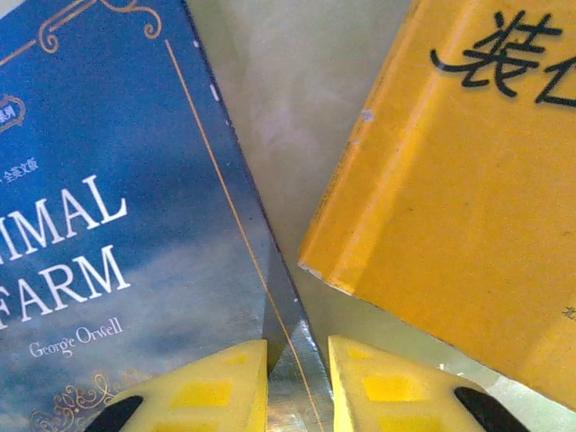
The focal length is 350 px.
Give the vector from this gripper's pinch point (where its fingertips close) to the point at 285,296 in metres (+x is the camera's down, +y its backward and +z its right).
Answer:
(-0.015, -0.002, -0.003)

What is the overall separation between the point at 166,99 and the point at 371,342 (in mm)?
84

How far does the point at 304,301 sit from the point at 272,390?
0.095ft

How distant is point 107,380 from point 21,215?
0.183 feet

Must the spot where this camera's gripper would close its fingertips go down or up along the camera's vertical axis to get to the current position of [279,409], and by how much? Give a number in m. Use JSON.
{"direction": "down", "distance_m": 0.021}

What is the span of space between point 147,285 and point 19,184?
0.048 m

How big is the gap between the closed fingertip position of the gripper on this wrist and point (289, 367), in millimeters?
10

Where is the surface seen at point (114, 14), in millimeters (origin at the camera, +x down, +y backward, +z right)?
(-50, -86, -44)

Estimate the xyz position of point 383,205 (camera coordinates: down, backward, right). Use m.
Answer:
(-0.002, -0.076, 0.020)

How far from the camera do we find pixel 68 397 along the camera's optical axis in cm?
11.2

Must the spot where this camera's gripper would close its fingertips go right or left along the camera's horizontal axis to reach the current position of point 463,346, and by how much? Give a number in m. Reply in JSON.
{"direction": "right", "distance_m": 0.036}

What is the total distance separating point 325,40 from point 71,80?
66mm

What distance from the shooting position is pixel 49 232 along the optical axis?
0.331 feet

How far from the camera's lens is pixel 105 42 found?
0.087 m

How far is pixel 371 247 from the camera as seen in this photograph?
0.255 ft

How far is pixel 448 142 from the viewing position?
70 mm

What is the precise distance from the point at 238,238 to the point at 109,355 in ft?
0.183

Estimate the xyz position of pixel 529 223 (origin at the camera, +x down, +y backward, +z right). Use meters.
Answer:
(0.001, -0.068, 0.047)

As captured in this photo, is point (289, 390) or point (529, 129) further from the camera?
point (289, 390)

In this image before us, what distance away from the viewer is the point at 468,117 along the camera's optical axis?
0.068 m

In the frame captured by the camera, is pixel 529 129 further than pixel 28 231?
No

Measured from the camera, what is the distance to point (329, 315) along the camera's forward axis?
0.322ft

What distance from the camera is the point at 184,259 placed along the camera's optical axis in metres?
0.095

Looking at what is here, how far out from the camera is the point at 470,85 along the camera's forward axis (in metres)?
0.067

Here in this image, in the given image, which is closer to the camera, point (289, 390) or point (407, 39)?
point (407, 39)
